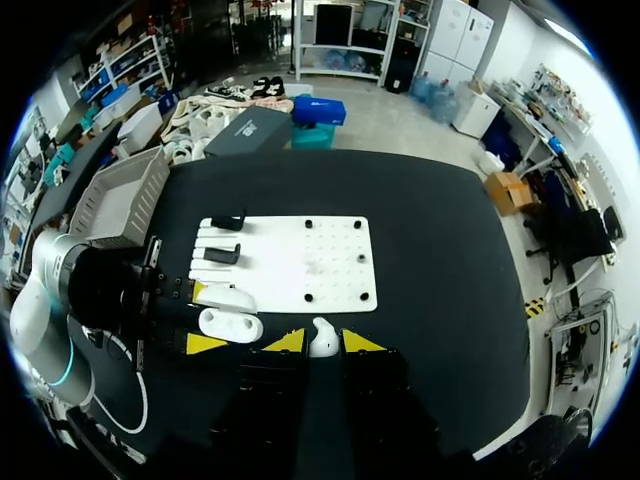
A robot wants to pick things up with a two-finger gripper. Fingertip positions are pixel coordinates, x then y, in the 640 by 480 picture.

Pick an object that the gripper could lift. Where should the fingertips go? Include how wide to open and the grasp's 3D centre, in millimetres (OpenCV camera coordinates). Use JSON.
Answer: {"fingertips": [[224, 271], [227, 246]], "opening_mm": 42, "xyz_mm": [-154, 12, 305]}

